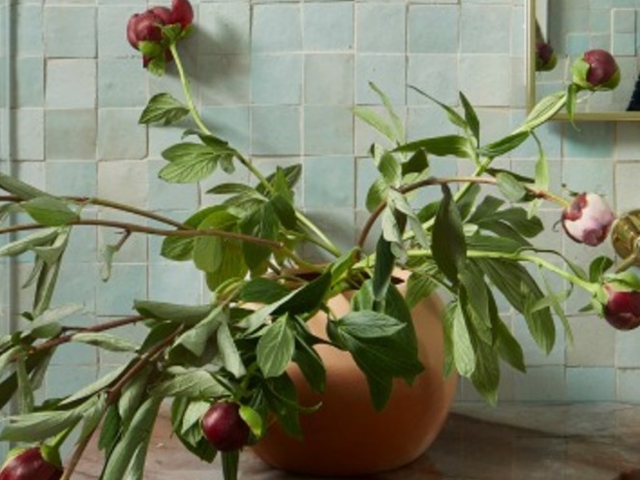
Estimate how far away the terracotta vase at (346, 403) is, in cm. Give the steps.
Edges: (257, 457), (455, 374)
True span ≈ 16.2 cm
Apparent span = √((455 − 257)² + (457 − 374)²) = 215 px
Focal length ≈ 1450 px
Distance = focal length × true span ÷ apparent span = 1450 × 16.2 ÷ 215 = 109.3 cm
